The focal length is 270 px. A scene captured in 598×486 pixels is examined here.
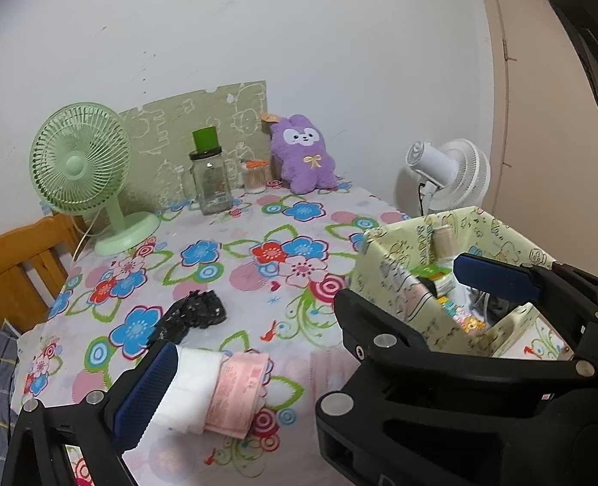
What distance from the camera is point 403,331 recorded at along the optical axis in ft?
0.246

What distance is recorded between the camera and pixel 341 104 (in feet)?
2.276

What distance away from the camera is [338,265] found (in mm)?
371

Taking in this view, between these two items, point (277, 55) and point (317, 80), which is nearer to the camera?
point (277, 55)

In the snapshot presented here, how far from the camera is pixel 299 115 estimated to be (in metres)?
0.658

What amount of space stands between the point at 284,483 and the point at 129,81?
768 mm

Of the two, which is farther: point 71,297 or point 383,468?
point 71,297

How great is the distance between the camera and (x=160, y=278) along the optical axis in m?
0.376

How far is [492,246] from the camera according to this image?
0.899ft

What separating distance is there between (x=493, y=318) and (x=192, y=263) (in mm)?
431

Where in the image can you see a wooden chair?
[2, 276]

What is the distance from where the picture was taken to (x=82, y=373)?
0.706 ft

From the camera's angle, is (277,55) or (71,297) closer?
(71,297)

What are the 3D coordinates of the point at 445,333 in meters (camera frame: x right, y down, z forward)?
(0.100, 0.058, 0.152)

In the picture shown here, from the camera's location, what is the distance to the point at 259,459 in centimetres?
15.7

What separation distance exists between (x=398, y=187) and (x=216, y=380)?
895 mm

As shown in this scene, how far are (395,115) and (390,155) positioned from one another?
143 mm

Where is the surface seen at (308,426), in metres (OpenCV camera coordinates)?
(0.010, 0.152, 0.183)
